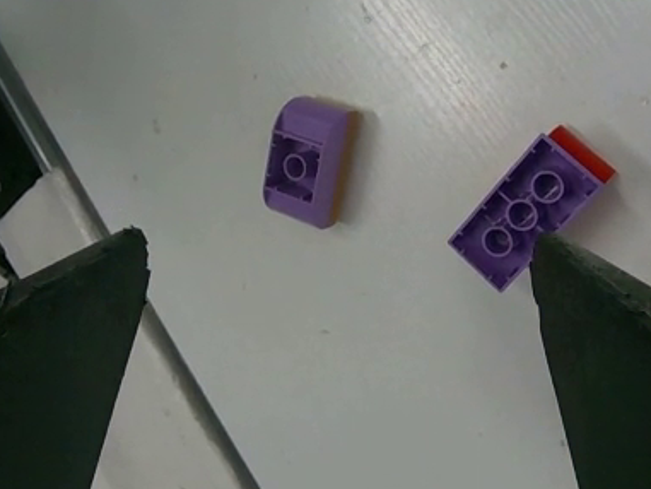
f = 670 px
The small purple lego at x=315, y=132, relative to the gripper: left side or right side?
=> Left
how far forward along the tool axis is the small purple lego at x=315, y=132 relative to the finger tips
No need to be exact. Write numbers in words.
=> One hundred forty-one millimetres
